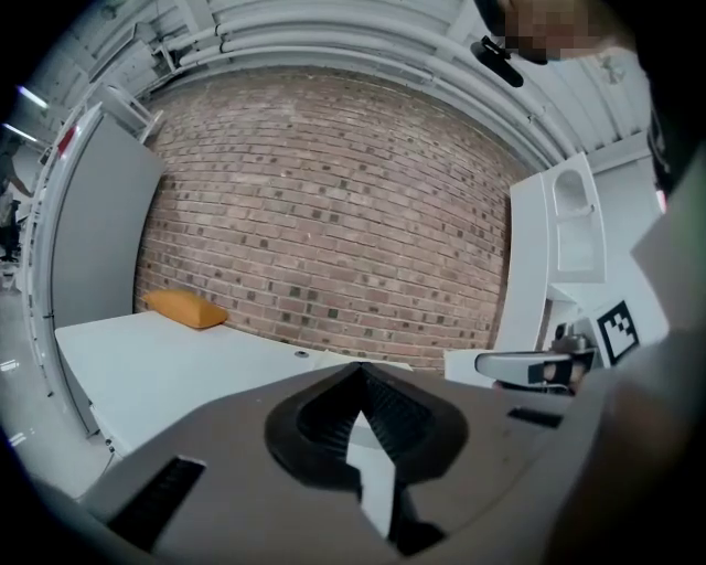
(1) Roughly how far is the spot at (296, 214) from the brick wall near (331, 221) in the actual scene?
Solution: about 0.160 metres
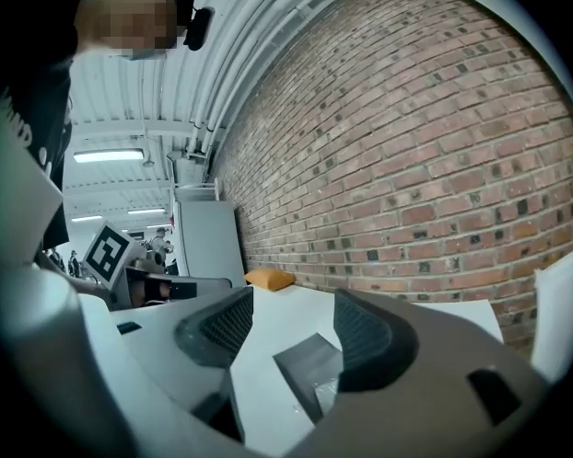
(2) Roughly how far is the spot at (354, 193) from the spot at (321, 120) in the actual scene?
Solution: about 0.390 metres
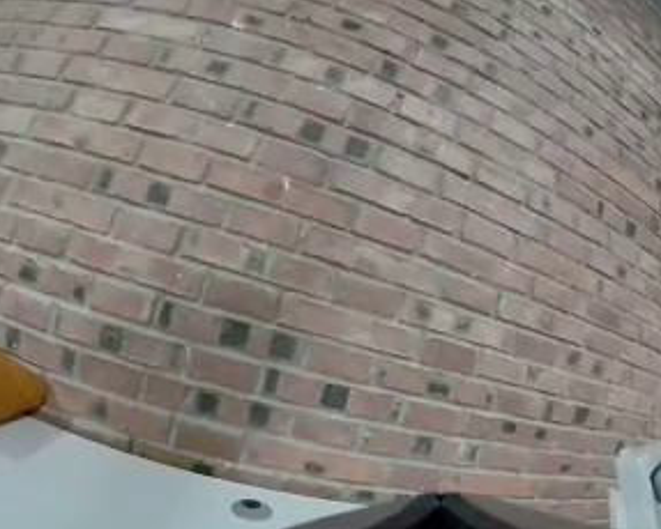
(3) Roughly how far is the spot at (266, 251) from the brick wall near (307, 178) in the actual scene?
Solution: about 0.137 metres
